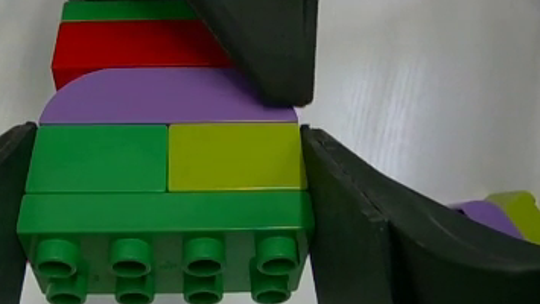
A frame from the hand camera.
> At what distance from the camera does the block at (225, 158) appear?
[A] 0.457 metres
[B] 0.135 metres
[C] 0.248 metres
B
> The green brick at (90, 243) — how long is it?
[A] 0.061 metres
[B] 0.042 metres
A
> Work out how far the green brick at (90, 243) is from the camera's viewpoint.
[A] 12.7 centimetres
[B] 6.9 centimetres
A
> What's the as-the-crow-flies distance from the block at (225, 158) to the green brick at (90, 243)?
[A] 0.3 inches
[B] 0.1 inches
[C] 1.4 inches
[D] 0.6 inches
C
